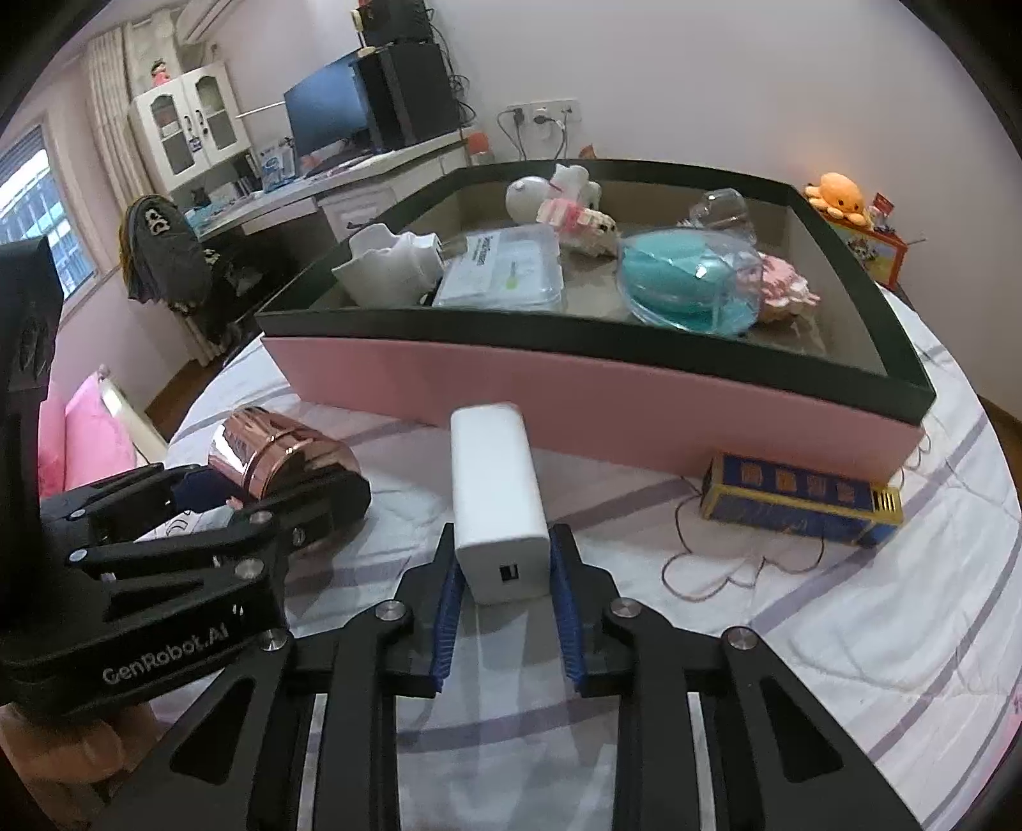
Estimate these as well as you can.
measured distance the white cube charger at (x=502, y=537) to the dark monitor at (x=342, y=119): 171.0 centimeters
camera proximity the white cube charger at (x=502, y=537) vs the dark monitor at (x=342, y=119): the white cube charger
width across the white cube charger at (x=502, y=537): 2.2 centimeters
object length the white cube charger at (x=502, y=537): 6.0 centimeters
